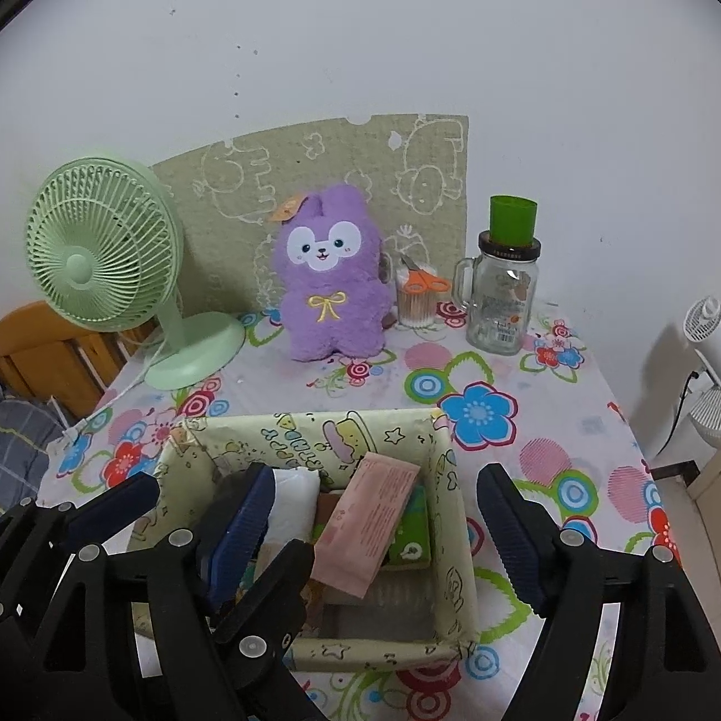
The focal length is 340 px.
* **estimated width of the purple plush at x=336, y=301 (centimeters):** 11.6
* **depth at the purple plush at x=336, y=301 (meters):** 0.383
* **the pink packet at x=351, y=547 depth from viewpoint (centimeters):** 17.7
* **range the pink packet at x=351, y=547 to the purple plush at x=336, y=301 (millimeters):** 278
